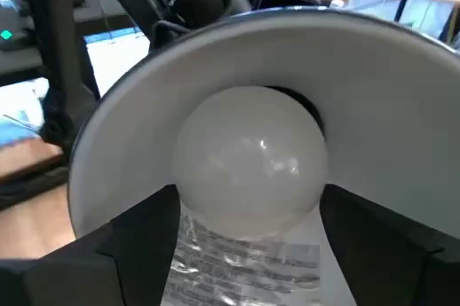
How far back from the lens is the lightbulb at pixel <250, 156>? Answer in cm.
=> About 9.5 centimetres.
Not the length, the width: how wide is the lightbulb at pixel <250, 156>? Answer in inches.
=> 2.1 inches, roughly.
